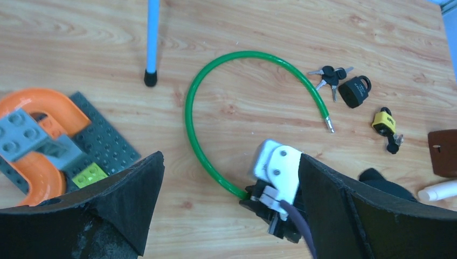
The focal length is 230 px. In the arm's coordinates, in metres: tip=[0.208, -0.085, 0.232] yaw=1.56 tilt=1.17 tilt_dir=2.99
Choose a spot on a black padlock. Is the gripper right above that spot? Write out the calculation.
Black padlock: pixel (353, 90)
Going straight down, the gripper lands at: (183, 178)
Gap right in the picture ≈ 0.330 m
Gap up in the picture ≈ 0.187 m
Picture right, in the arm's axes = (cos(yaw), sin(yaw)) = (cos(1.56), sin(1.56)) = (0.011, 1.000)
Picture up, in the arm's axes = (-sin(yaw), cos(yaw)) = (-1.000, 0.011)
Move = gap right × picture right + gap up × picture up = 0.330 × (0.011, 1.000) + 0.187 × (-1.000, 0.011) = (-0.183, 0.332) m
New position = tip + move = (0.208, -0.085) + (-0.183, 0.332) = (0.025, 0.247) m
Distance to move = √((-0.183)² + 0.332²) = 0.379 m
Lined up (within 0.02 m)? 0.379 ≥ 0.02, so no
